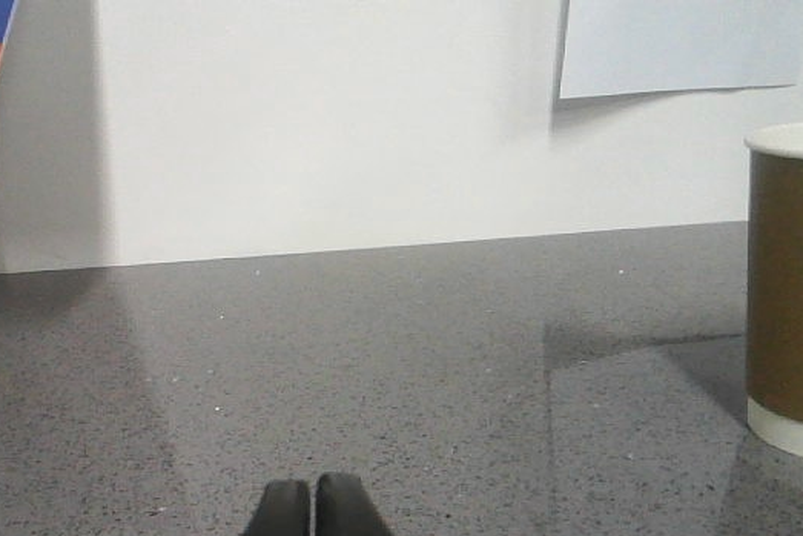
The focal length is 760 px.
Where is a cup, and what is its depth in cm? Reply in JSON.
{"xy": [780, 292], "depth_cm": 31.5}
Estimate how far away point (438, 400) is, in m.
0.38
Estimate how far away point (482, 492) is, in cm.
30.6
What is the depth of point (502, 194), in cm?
66.3
